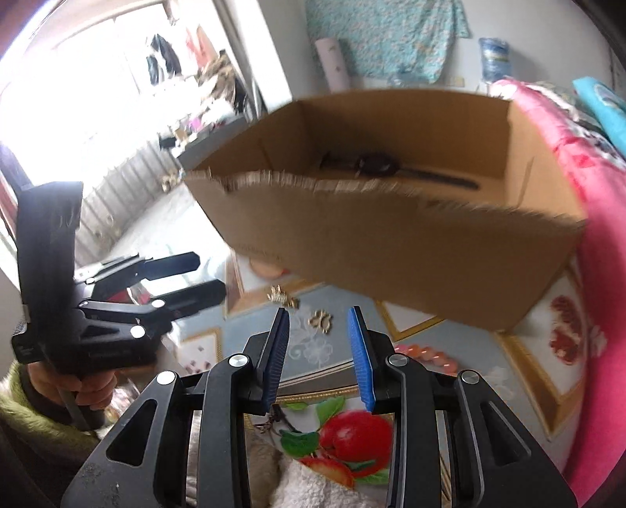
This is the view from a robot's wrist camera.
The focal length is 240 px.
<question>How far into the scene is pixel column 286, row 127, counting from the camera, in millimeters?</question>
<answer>It's 290 millimetres away.</answer>
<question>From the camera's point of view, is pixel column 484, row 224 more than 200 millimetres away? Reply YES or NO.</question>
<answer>NO</answer>
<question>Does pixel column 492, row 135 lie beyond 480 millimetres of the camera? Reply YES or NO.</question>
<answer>NO</answer>
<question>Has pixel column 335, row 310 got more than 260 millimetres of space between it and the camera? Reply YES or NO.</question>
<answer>NO</answer>
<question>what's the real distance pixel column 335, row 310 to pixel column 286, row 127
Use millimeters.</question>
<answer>Around 246 millimetres, point to point.</answer>
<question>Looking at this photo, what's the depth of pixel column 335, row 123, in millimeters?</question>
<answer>Its depth is about 303 millimetres.</answer>
